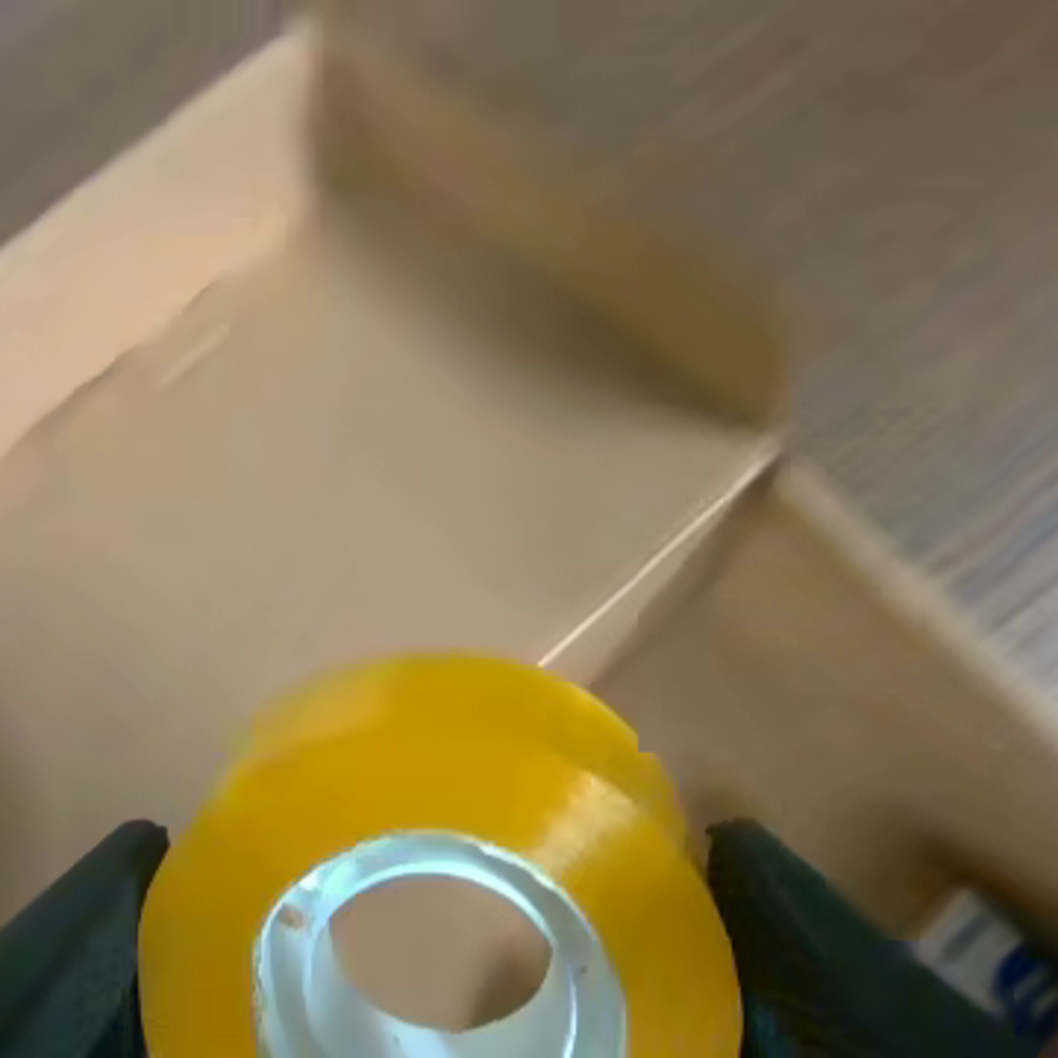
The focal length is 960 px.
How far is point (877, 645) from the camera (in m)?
0.265
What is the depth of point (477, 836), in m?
0.079
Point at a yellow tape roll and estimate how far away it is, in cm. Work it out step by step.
Location: (480, 794)
Opposite edges: (171, 855), (697, 855)
Span in the image = 697 - 171 = 526 px
Real span ≈ 4.5 cm
Depth = focal length · real span / span in the image = 960 · 4.5 / 526 = 8.2 cm
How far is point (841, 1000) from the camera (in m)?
0.064
